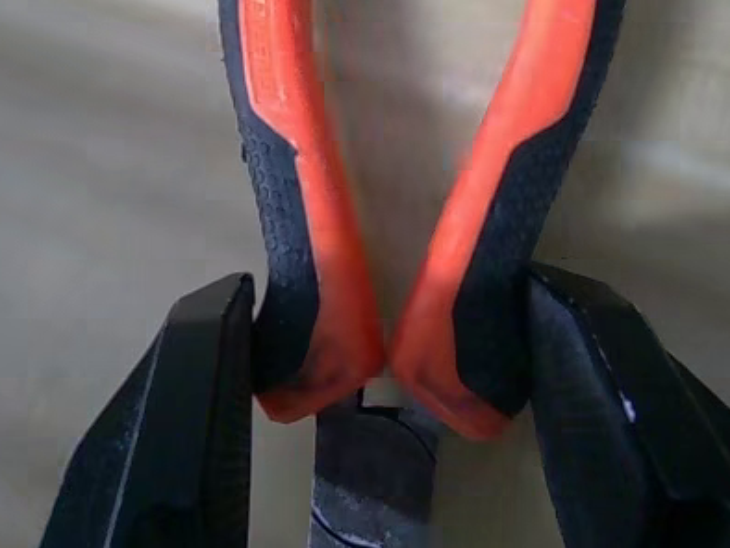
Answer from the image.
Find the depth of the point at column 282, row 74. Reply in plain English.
The z-distance from the camera to the point at column 282, row 74 is 9.4 cm.
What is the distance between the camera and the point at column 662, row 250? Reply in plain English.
The range from the camera to the point at column 662, row 250 is 11.0 cm.
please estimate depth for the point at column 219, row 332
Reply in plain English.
In camera coordinates, the point at column 219, row 332 has a depth of 8.0 cm.
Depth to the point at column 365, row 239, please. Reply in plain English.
The point at column 365, row 239 sits 11.1 cm from the camera.
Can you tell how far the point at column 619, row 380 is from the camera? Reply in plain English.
Looking through the camera, the point at column 619, row 380 is about 7.2 cm away.
